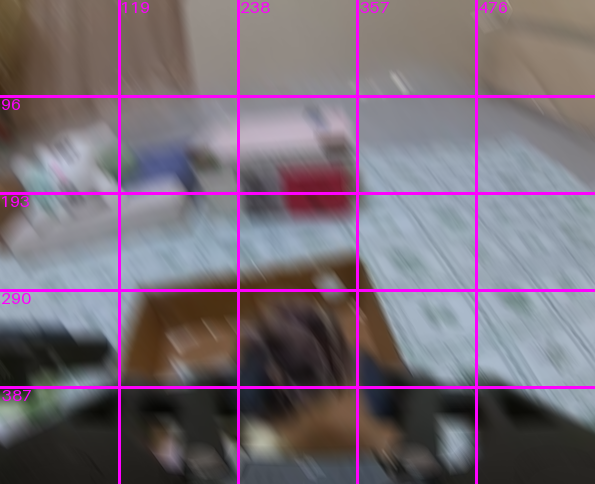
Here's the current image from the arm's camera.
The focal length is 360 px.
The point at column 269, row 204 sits 531 millimeters from the camera.
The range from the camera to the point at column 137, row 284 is 436 millimeters.
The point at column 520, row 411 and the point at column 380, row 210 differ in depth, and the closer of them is the point at column 520, row 411.
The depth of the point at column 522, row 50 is 1062 millimeters.
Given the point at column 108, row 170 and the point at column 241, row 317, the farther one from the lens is the point at column 108, row 170.
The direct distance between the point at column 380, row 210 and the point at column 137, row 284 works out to 353 millimeters.
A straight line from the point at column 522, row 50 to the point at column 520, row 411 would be 1499 millimeters long.
